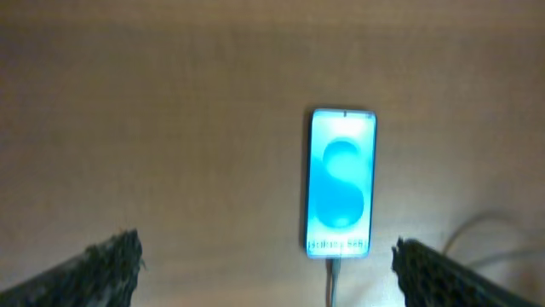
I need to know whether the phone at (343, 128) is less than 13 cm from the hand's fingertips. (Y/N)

N.

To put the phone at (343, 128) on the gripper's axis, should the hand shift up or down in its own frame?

Down.

